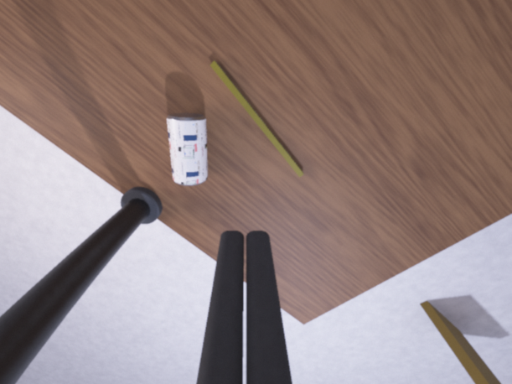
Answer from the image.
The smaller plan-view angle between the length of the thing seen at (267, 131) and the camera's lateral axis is 51°.
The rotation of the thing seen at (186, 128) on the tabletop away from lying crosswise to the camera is 86°.
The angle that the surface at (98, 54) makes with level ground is 0°.
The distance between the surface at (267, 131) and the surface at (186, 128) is 14cm.
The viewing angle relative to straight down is 27°.
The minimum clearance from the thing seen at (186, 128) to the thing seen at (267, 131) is 6cm.
